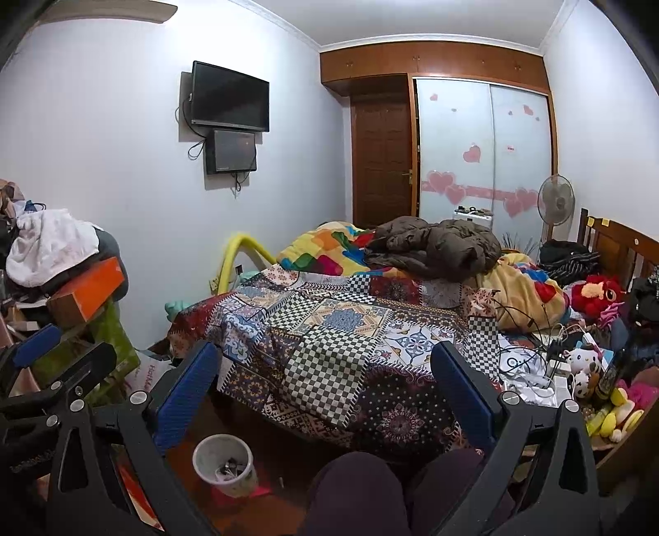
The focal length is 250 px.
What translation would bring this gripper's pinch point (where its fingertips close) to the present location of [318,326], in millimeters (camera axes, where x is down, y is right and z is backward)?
(122, -10, -606)

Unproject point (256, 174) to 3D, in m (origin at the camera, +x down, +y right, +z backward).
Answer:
(-0.749, -0.498, -1.793)

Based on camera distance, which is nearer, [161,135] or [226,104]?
[161,135]

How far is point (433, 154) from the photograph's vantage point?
7.004 ft

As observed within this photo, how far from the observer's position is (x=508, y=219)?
1984 millimetres

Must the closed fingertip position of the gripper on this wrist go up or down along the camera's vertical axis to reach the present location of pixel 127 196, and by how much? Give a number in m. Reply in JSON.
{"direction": "up", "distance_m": 0.421}

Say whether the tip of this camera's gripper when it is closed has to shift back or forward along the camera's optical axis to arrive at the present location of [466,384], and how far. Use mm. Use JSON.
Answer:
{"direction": "back", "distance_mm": 42}

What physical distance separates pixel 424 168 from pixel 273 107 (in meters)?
1.531

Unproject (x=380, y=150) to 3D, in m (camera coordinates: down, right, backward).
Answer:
(-1.555, 0.750, -2.925)

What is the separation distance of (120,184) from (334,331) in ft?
3.972

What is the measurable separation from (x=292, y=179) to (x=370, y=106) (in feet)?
5.489

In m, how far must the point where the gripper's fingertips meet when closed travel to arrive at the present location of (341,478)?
0.355

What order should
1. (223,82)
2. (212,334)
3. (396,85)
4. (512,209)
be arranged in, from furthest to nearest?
(396,85) → (512,209) → (223,82) → (212,334)

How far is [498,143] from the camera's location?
1.777 metres

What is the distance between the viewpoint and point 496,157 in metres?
1.838

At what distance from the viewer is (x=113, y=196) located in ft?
2.924

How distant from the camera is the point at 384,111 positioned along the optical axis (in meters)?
2.684

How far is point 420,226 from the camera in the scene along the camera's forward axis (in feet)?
3.675

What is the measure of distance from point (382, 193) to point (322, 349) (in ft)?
9.473

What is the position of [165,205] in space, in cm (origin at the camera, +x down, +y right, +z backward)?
(-37.4, -86.6, -118.6)

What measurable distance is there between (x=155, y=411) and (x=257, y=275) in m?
1.083

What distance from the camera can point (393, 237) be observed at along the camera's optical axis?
1.068 metres

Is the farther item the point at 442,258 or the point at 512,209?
the point at 512,209

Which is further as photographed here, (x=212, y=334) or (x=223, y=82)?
(x=223, y=82)

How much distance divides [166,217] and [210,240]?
36.4 centimetres

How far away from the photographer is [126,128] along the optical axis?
83.4cm

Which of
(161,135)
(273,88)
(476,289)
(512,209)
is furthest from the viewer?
(512,209)
